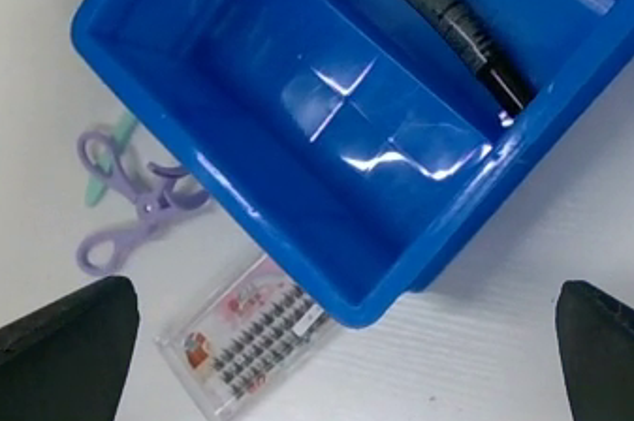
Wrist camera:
I need to move sideways to line up with the blue tray located at (239,21), and the move is 67 mm left.
Counting only the direction the gripper points, the blue tray located at (239,21) is ahead of the jaw tips by 248 mm.
